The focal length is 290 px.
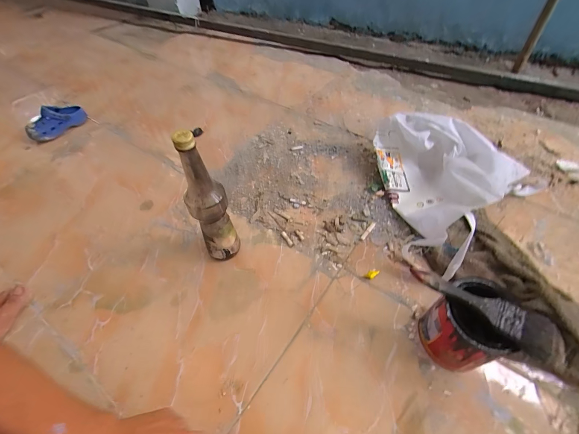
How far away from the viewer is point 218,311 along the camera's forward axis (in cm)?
51.8

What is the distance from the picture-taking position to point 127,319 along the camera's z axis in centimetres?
51.7

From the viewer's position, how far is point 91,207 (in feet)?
2.265

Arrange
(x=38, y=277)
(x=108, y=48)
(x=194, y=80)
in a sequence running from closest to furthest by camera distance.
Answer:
1. (x=38, y=277)
2. (x=194, y=80)
3. (x=108, y=48)

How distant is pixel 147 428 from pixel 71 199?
0.627 metres

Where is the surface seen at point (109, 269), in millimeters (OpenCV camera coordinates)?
(-369, 108, 584)

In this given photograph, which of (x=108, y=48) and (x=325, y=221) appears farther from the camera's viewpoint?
(x=108, y=48)

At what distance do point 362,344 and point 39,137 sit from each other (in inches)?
41.39

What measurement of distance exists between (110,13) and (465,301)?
216.8 cm

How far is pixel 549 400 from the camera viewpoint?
428mm

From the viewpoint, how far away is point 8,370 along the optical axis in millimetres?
282

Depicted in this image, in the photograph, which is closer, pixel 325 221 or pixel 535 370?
pixel 535 370

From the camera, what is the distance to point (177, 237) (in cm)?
63.6

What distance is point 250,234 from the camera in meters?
0.633

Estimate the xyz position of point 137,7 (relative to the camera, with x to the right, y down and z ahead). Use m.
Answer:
(-0.831, -1.141, 1.562)

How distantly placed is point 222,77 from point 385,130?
29.13 inches

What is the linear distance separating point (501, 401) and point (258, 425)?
0.362 metres

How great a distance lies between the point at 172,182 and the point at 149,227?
152mm

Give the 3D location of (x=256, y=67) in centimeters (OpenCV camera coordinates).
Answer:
(-14.2, -64.1, 122.5)

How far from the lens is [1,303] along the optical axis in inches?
20.34

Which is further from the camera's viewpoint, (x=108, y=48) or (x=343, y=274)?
(x=108, y=48)

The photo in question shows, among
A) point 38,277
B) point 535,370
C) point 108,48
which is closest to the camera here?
point 535,370

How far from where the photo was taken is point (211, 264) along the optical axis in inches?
23.12
